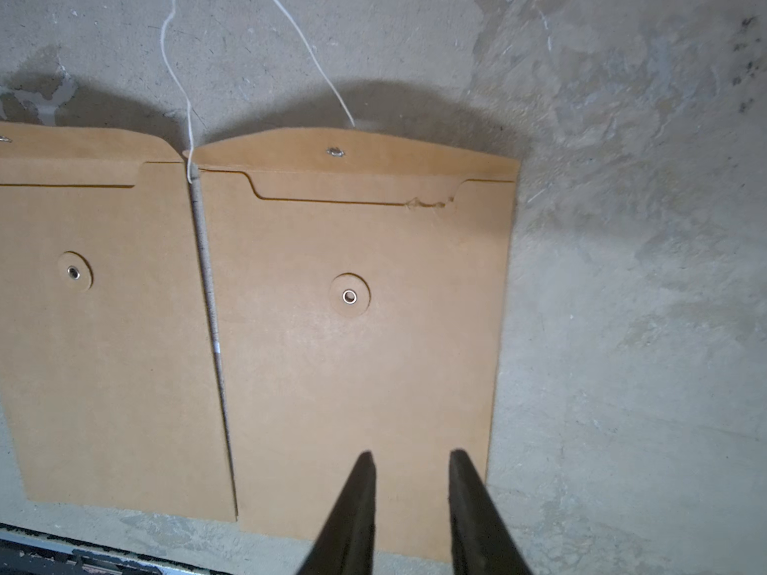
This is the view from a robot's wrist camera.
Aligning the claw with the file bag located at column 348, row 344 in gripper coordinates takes 39 mm left and 36 mm down.
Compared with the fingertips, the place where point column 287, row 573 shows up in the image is lower.
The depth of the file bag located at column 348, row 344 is 203 mm.
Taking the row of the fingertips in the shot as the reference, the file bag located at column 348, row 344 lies above it.
